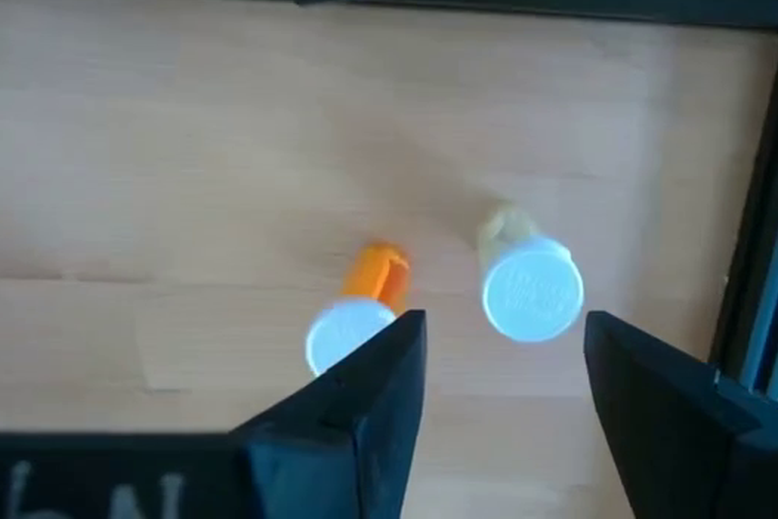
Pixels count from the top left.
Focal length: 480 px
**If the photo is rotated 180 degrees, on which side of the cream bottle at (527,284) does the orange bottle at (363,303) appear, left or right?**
right

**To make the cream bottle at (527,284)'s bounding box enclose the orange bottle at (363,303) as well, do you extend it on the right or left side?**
left

